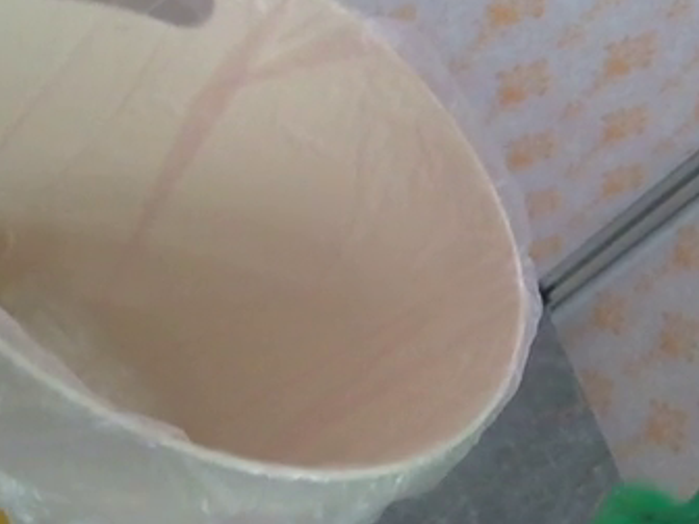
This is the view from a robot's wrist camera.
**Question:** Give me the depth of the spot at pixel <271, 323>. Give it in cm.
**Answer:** 47.9 cm

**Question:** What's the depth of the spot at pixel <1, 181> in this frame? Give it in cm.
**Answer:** 43.8 cm

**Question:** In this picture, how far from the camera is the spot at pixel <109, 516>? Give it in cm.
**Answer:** 21.7 cm

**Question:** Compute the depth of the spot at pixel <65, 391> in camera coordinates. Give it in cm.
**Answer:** 19.9 cm

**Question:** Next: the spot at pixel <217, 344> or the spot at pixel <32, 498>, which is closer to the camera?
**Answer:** the spot at pixel <32, 498>

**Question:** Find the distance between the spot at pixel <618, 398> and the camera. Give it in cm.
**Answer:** 89.7 cm

